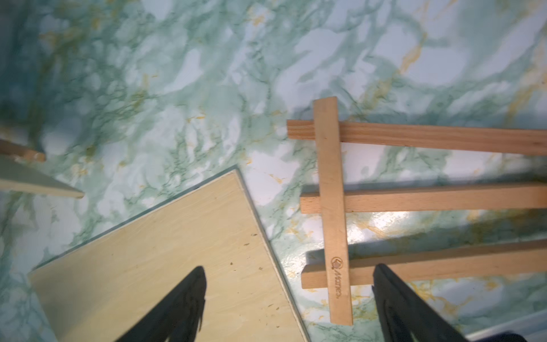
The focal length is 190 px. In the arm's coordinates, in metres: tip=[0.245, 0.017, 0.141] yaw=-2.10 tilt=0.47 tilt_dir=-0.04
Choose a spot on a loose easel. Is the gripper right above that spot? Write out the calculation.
Loose easel: at (334, 207)
Spot straight below the gripper: (309, 212)
Gap right in the image ~ 0.025 m
Gap up in the image ~ 0.015 m
Image right, in the arm's axes = (cos(yaw), sin(yaw)) = (cos(-2.10), sin(-2.10)) = (-0.505, -0.863)
Image up, in the arm's axes = (-sin(yaw), cos(yaw)) = (0.863, -0.505)
Move = gap right * image right + gap up * image up = 0.025 * (-0.505, -0.863) + 0.015 * (0.863, -0.505) = (0.000, -0.029) m
Target = tip + move = (0.245, 0.017) + (0.000, -0.029) = (0.245, -0.012) m
Distance to move = sqrt(0.000**2 + (-0.029)**2) = 0.029 m
Lined up (within 0.02 m)? 0.029 >= 0.02, so no
